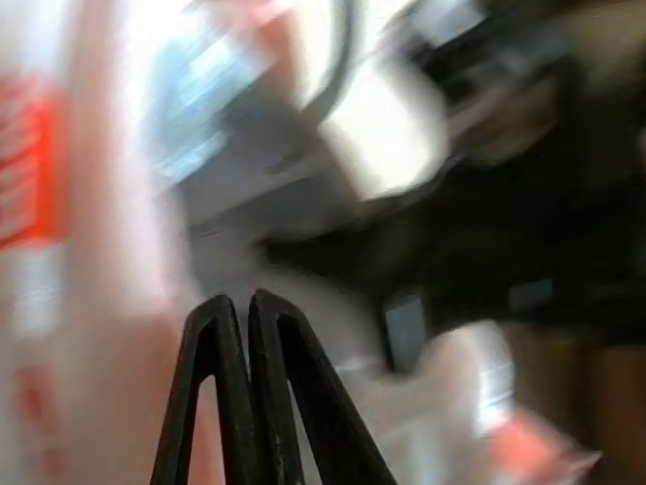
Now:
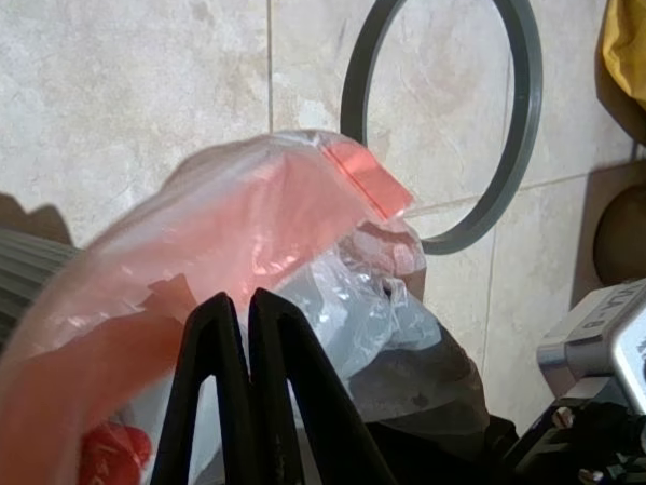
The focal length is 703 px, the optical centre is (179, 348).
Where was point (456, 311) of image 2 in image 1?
hidden
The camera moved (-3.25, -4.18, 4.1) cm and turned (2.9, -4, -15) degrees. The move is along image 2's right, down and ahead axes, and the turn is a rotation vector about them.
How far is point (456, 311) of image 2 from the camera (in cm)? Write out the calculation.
In image 1: hidden, so can't triangulate
Estimated depth ≈ 73.1 cm
